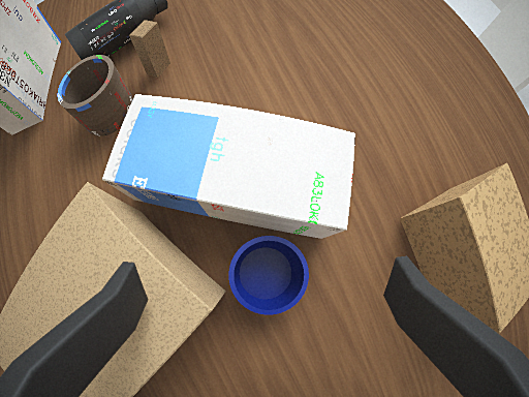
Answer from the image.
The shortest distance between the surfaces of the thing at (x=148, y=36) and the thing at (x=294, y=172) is 60mm.
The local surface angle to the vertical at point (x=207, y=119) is 90°.
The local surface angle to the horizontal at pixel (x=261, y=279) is 0°.
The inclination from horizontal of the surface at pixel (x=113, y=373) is 0°.
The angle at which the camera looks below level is 76°.
